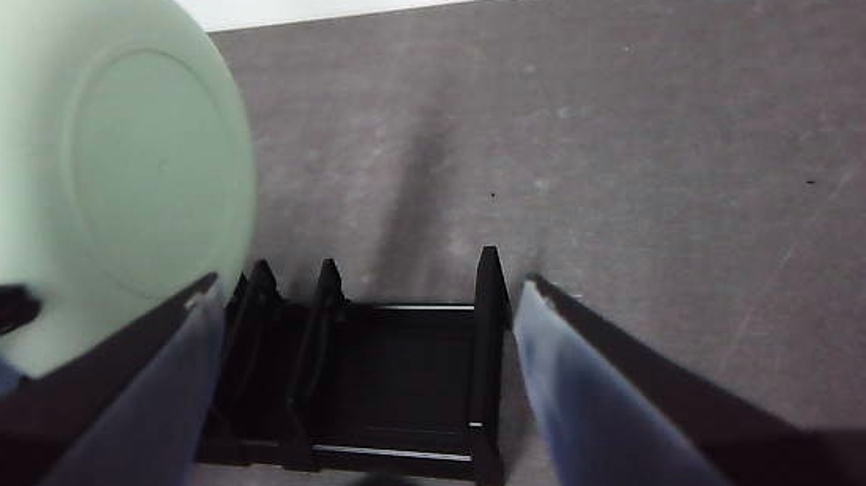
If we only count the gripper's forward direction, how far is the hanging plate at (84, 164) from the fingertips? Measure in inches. About 6.6 inches along the axis.
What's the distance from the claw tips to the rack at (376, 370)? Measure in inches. About 14.9 inches straight-line.
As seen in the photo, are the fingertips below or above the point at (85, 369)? In the photo, the fingertips are above the point at (85, 369).
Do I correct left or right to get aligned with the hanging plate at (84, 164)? Going by the photo, left.
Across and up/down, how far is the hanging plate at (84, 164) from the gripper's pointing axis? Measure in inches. Move the gripper 4.8 inches to the left and 1.6 inches down.
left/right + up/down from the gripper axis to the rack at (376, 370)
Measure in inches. Aligning the claw with the rack at (376, 370) in the gripper frame takes 0.1 inches to the right and 9.6 inches down.
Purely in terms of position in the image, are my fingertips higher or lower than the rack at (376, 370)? The fingertips are higher in the image.
